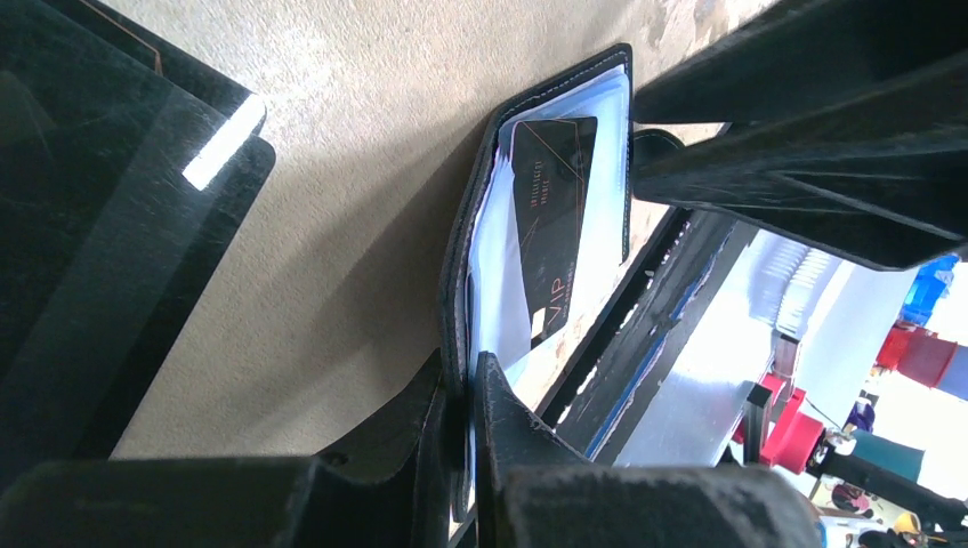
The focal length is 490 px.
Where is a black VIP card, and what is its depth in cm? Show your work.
Pixel: (553, 143)
Edge pixels: (528, 307), (556, 119)
Apparent size = √((556 − 528)² + (307 − 119)²) = 190 px
Actual size ≈ 6.4 cm
Distance from the camera = focal length × actual size ÷ apparent size = 490 × 6.4 ÷ 190 = 16.5 cm
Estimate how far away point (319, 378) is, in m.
0.141
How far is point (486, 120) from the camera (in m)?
0.152
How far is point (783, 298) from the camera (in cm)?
62.6
